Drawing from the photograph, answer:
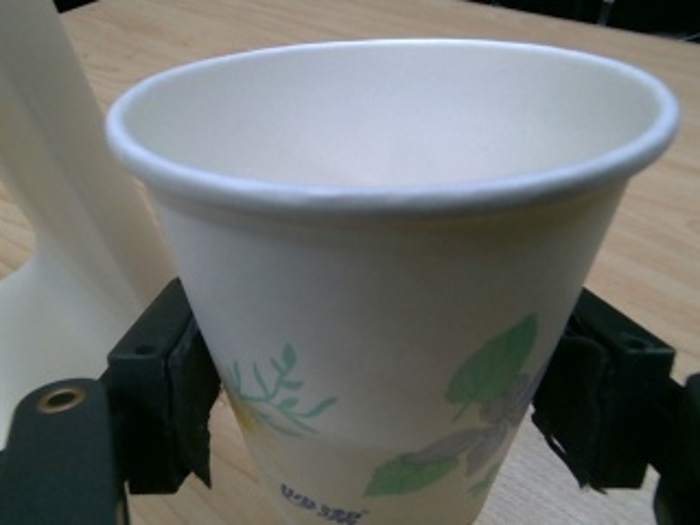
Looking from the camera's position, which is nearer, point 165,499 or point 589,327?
point 589,327

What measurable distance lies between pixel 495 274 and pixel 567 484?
117mm

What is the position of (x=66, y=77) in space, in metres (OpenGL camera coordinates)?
(-0.052, 0.034, -0.084)

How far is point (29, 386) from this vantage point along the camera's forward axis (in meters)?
0.15

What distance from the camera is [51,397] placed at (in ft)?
0.20

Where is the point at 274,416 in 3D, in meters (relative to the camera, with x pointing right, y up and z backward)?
(-0.010, -0.020, -0.062)

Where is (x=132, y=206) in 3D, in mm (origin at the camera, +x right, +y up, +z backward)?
(-49, 13, -105)

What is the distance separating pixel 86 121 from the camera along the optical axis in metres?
0.09

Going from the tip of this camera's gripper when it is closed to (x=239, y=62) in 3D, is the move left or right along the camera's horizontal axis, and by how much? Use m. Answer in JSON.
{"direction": "left", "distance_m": 0.021}

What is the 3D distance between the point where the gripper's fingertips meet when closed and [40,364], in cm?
11.8

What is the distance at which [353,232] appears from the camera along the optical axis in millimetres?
38

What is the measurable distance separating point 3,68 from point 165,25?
0.39 metres

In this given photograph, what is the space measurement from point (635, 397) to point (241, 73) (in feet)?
0.25

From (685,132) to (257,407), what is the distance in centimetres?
27.5

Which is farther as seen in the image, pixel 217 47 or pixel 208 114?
pixel 217 47

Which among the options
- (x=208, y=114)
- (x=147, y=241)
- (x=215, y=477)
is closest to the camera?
(x=208, y=114)

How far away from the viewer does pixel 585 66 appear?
0.06 m

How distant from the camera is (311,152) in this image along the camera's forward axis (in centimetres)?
8.3

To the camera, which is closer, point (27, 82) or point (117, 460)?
point (117, 460)

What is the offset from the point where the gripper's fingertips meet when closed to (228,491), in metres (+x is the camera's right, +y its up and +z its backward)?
(-0.038, -0.057, -0.021)

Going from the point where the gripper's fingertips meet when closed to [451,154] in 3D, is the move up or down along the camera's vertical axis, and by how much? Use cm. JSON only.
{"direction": "up", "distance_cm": 2.7}

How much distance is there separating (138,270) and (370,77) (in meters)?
0.07

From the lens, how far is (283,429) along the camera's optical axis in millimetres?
63

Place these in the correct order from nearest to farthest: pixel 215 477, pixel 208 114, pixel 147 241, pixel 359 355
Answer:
1. pixel 359 355
2. pixel 208 114
3. pixel 147 241
4. pixel 215 477

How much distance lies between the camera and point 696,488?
60 millimetres

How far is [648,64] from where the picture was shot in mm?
303
